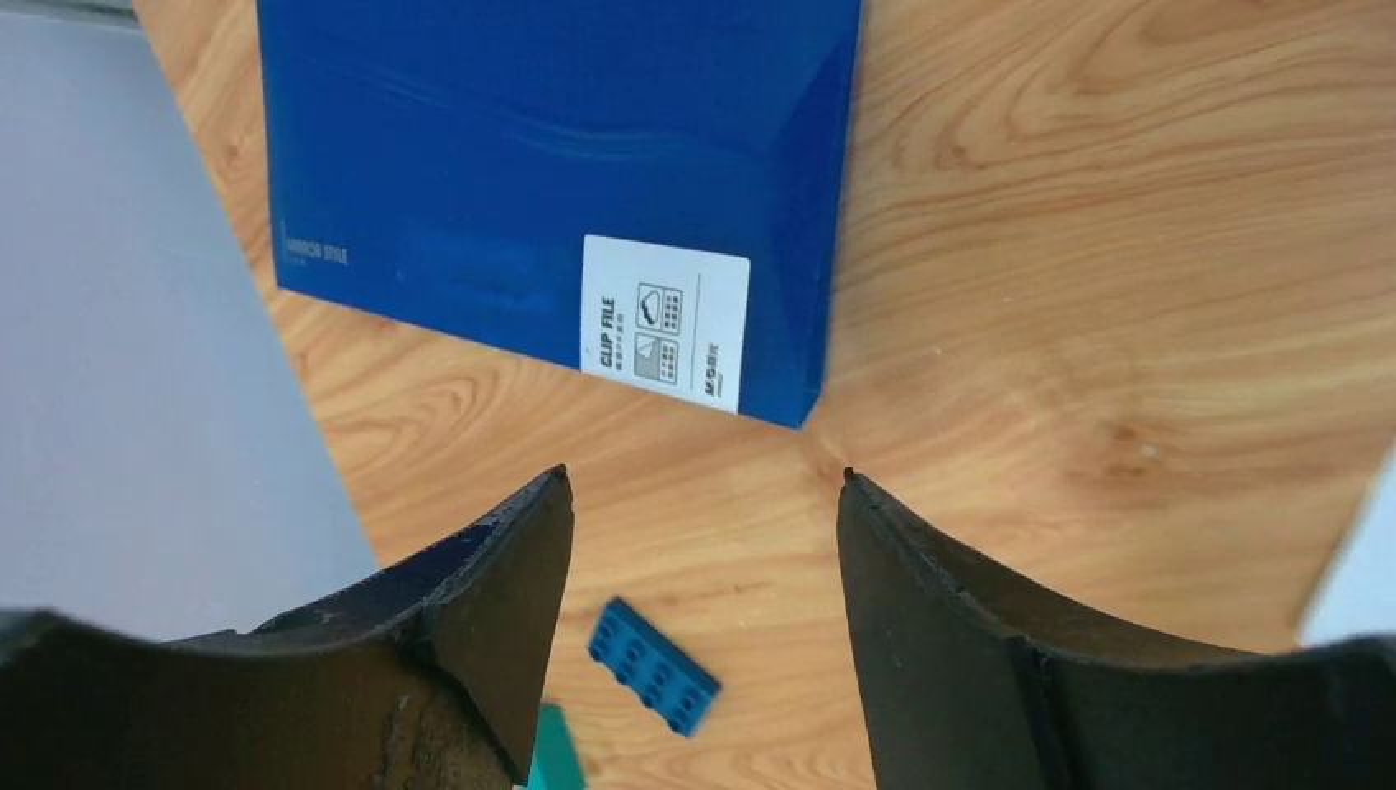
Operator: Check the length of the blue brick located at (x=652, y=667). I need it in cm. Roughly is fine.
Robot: roughly 6 centimetres
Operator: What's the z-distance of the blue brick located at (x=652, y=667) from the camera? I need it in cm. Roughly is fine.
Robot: roughly 31 centimetres
